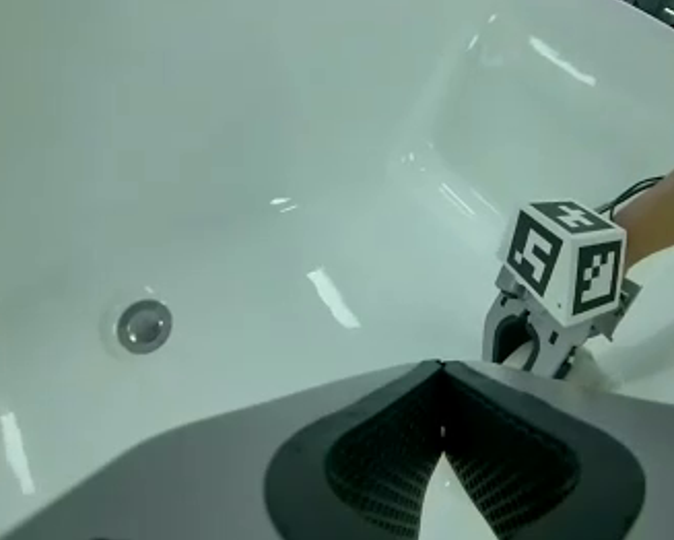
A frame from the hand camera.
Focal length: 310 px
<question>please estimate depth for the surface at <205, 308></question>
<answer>16.8 in</answer>
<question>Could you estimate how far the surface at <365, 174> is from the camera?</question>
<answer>22.6 in</answer>
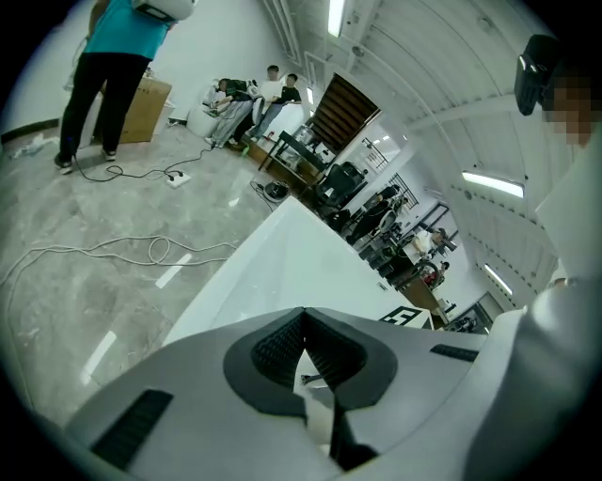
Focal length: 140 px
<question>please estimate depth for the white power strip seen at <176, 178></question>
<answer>41.6 in</answer>
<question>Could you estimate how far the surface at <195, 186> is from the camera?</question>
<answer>47.5 in</answer>
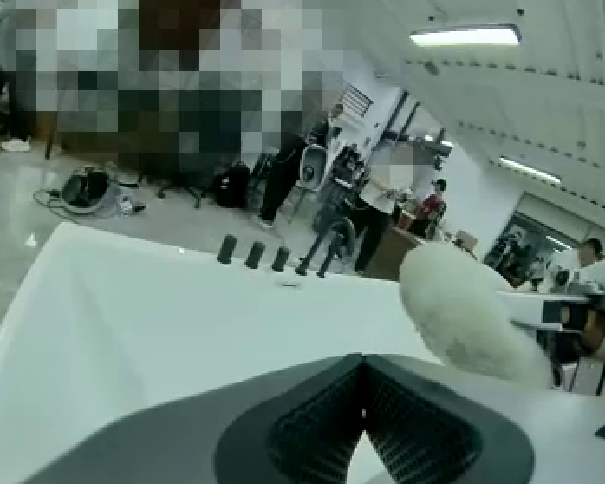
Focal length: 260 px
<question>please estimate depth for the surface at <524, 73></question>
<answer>73.0 in</answer>
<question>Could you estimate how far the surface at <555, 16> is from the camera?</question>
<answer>39.8 in</answer>
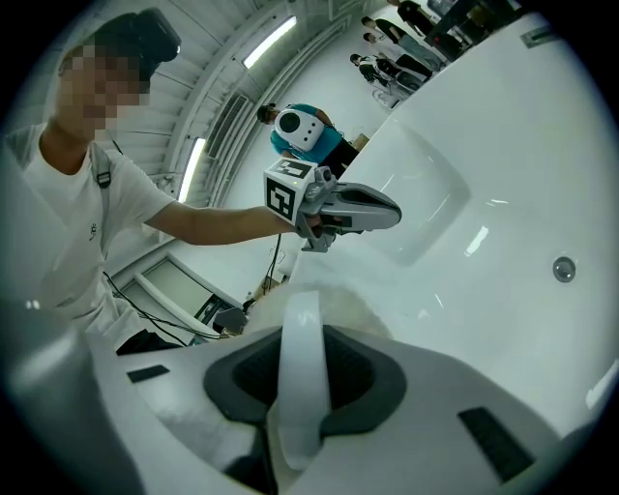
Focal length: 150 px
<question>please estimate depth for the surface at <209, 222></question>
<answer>11.6 in</answer>
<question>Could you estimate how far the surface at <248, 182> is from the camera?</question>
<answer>120.9 in</answer>
